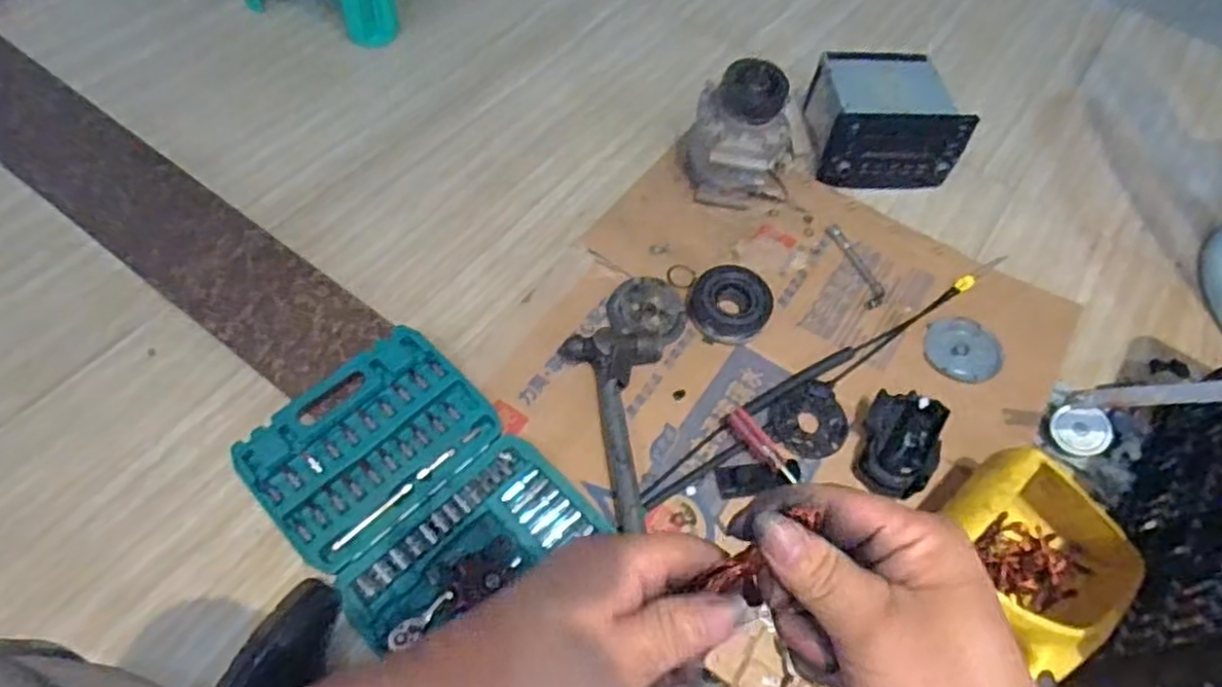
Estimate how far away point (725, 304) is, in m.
0.922
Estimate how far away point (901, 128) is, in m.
1.059
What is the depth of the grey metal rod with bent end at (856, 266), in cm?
101.6
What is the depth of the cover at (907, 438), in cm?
83.3
